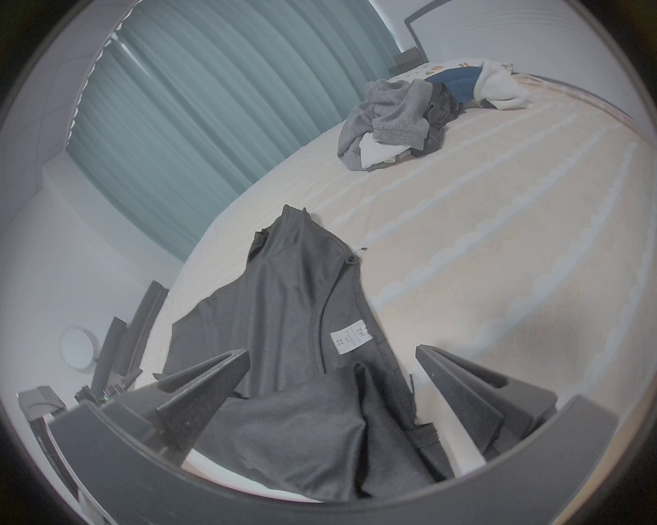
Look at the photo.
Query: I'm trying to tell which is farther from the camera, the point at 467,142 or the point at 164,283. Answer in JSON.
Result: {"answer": "point at 164,283"}
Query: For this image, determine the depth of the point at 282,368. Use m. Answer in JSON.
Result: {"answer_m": 0.164}
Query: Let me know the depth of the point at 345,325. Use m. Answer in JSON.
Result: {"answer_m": 0.159}
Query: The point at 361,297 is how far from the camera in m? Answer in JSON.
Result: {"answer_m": 0.166}
